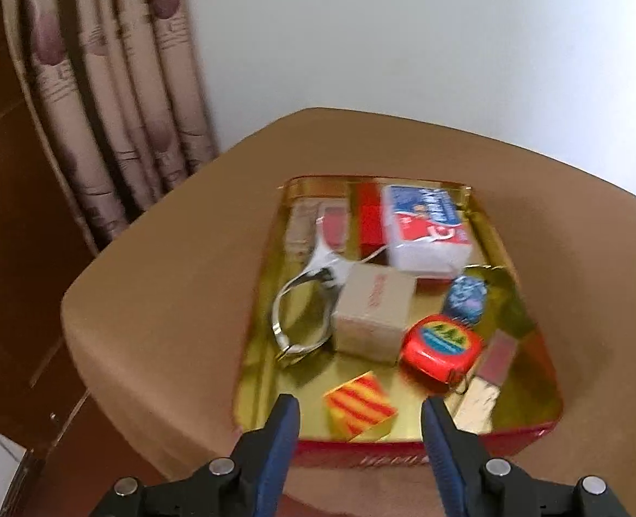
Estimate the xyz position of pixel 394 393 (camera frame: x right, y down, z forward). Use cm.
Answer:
(4.8, 8.5, 19.5)

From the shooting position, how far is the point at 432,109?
54.2cm

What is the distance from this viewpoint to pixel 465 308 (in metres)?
0.21

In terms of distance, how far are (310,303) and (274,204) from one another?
178mm

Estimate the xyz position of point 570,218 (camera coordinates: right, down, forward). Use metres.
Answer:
(0.342, -0.071, 0.366)

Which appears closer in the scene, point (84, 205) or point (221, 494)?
point (221, 494)

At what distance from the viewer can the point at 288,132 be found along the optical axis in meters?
0.56

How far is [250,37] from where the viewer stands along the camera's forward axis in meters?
0.61

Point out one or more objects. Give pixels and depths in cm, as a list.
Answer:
- gold tin tray (256, 367): 21.0 cm

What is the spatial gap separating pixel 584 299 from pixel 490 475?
0.31 meters

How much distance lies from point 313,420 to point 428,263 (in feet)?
0.45

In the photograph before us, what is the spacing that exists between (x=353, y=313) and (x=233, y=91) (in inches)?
28.44

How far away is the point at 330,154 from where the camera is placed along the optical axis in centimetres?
47.9

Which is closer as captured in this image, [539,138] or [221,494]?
[221,494]

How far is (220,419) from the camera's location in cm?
20.7

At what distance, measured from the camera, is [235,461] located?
2.90 inches

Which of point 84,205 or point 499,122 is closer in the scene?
point 499,122

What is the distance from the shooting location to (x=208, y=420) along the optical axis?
207 mm
